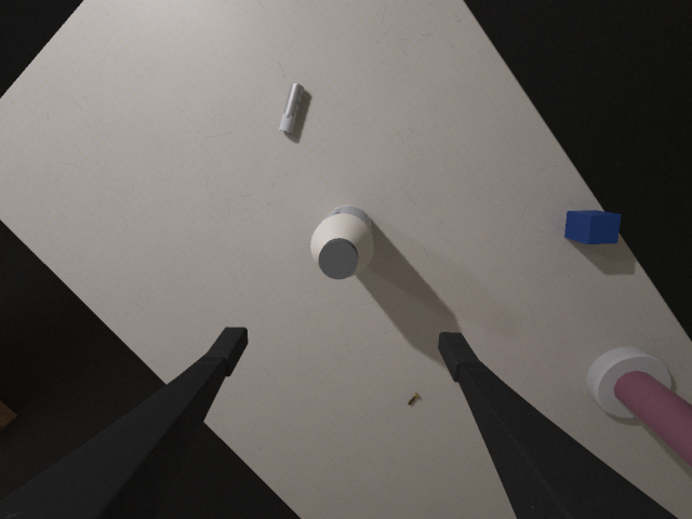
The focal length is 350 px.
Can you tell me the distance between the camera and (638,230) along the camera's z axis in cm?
131.7

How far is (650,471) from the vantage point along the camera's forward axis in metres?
0.480

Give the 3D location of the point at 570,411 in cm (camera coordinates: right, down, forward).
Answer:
(29.5, 20.0, 46.5)

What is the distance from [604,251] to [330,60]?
1.252ft

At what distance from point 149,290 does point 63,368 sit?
1.590 meters

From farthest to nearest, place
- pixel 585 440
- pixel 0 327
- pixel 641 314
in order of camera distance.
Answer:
pixel 0 327 > pixel 585 440 > pixel 641 314

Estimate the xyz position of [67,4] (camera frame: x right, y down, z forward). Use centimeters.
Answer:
(-97.4, -89.1, 123.6)

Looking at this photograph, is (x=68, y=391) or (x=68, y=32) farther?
(x=68, y=391)

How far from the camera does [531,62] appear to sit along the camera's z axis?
1203mm

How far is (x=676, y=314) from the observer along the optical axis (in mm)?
1385

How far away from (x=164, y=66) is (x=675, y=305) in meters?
1.825

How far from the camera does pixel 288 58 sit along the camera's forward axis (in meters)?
0.382

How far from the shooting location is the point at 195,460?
1.672 m

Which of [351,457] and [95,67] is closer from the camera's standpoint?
[95,67]

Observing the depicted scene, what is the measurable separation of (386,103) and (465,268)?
0.212 m

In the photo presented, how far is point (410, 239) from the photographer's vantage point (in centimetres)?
42.2

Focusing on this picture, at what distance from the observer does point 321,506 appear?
0.523 metres
